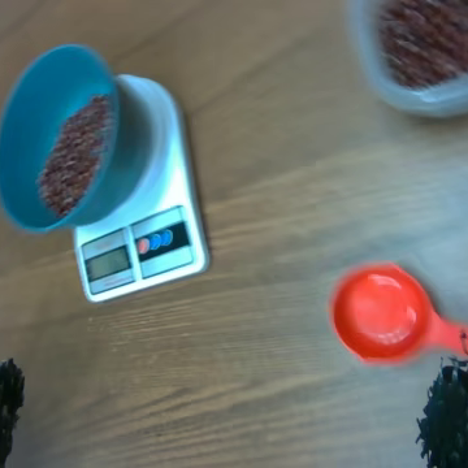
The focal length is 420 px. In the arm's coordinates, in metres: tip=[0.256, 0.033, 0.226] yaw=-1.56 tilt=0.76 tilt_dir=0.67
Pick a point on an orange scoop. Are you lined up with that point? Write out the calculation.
Orange scoop: pixel (390, 325)
Going straight down, the gripper lands at: (394, 325)
Offset right in the image ~ -0.003 m
Offset up in the image ~ 0.000 m
Image right, in the arm's axes = (cos(yaw), sin(yaw)) = (cos(-1.56), sin(-1.56)) = (0.011, -1.000)
Image up, in the arm's axes = (-sin(yaw), cos(yaw)) = (1.000, 0.011)
Move = offset right * image right + offset up * image up = -0.003 * (0.011, -1.000) + 0.000 * (1.000, 0.011) = (0.000, 0.003) m
Goal = tip + move = (0.256, 0.033) + (0.000, 0.003) = (0.256, 0.036) m
Length of the move = sqrt(0.000**2 + 0.003**2) = 0.003 m
Lined up (within 0.02 m)? 0.003 < 0.02, so yes
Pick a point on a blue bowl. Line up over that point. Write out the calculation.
Blue bowl: pixel (66, 76)
Going straight down, the gripper lands at: (394, 325)
Offset right in the image ~ -0.281 m
Offset up in the image ~ 0.228 m
Image right, in the arm's axes = (cos(yaw), sin(yaw)) = (cos(-1.56), sin(-1.56)) = (0.011, -1.000)
Image up, in the arm's axes = (-sin(yaw), cos(yaw)) = (1.000, 0.011)
Move = offset right * image right + offset up * image up = -0.281 * (0.011, -1.000) + 0.228 * (1.000, 0.011) = (0.225, 0.284) m
Goal = tip + move = (0.256, 0.033) + (0.225, 0.284) = (0.481, 0.317) m
Length of the move = sqrt(0.225**2 + 0.284**2) = 0.362 m
Lined up before moving (within 0.02 m)? 0.362 >= 0.02, so no
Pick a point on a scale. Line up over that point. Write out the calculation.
Scale: pixel (142, 248)
Going straight down, the gripper lands at: (394, 325)
Offset right in the image ~ -0.228 m
Offset up in the image ~ 0.062 m
Image right, in the arm's axes = (cos(yaw), sin(yaw)) = (cos(-1.56), sin(-1.56)) = (0.011, -1.000)
Image up, in the arm's axes = (-sin(yaw), cos(yaw)) = (1.000, 0.011)
Move = offset right * image right + offset up * image up = -0.228 * (0.011, -1.000) + 0.062 * (1.000, 0.011) = (0.059, 0.229) m
Goal = tip + move = (0.256, 0.033) + (0.059, 0.229) = (0.315, 0.262) m
Length of the move = sqrt(0.059**2 + 0.229**2) = 0.236 m
Lined up before moving (within 0.02 m)? 0.236 >= 0.02, so no
